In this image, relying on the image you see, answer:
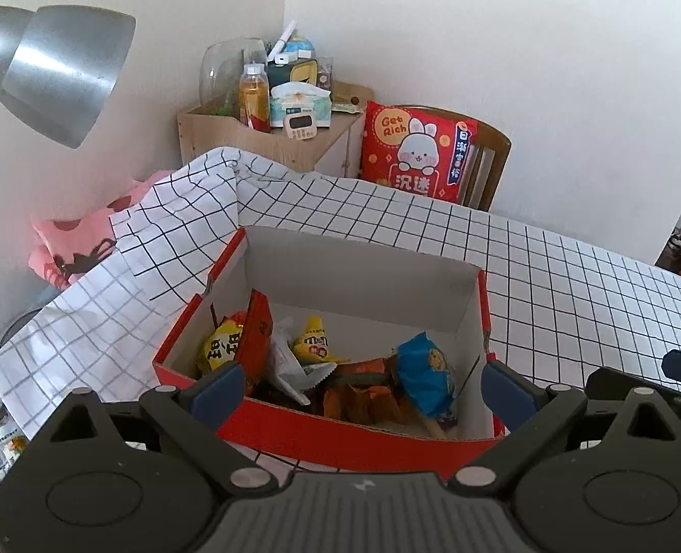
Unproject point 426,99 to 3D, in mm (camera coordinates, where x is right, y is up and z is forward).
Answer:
(281, 589, 1159)

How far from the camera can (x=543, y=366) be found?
430 millimetres

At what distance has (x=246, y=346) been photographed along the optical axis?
0.312 metres

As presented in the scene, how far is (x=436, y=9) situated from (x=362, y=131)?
47.8 cm

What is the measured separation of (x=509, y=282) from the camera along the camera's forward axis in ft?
1.816

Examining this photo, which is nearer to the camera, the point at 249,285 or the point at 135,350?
the point at 135,350

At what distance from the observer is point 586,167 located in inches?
43.50

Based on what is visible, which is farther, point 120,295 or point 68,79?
point 120,295

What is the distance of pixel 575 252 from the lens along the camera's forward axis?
2.072 ft

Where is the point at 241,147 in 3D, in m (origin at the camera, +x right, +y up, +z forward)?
(-0.214, 0.275, 0.772)

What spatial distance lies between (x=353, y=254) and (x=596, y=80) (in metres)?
1.125

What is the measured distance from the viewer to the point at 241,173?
69.3cm

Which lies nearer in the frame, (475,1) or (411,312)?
(411,312)

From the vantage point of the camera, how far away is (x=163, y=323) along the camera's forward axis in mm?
444

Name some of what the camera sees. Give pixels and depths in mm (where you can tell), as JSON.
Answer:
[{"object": "red rabbit cushion", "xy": [419, 157], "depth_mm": 1124}, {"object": "silver desk lamp", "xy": [55, 70]}, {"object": "white pack", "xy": [286, 367], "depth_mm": 336}, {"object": "yellow candy bag", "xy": [317, 344], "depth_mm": 365}, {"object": "red cardboard box", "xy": [347, 436], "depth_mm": 265}, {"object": "blue cookie bag", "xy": [427, 377], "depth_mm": 348}]

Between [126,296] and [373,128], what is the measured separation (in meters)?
0.910

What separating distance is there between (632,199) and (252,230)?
4.509ft

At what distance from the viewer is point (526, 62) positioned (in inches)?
38.34
